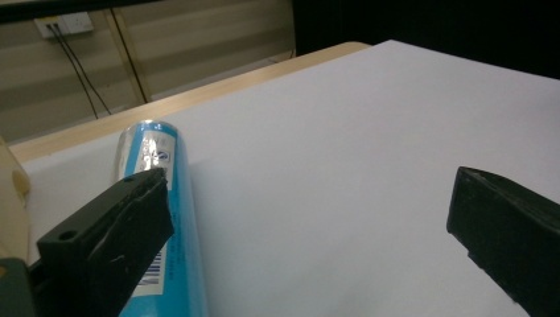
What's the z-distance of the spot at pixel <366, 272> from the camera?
Roughly 19.4 centimetres from the viewpoint.
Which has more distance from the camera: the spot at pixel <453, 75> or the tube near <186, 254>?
The spot at pixel <453, 75>, by depth.
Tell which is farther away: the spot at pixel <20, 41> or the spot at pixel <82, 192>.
The spot at pixel <20, 41> is more distant.
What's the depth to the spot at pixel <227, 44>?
153.0 centimetres.
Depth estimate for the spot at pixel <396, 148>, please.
Around 30.1 centimetres.
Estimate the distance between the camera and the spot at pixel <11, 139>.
113.4 centimetres from the camera.
